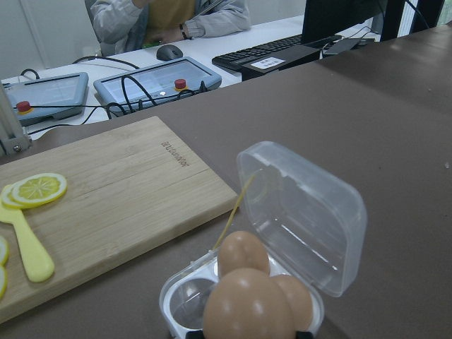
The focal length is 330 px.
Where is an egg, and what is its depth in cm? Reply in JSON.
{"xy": [247, 306], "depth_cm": 14.3}
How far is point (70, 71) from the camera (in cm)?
105.4
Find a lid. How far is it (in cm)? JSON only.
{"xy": [308, 215], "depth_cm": 25.9}
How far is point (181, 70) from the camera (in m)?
0.92
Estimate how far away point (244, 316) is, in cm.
14.1
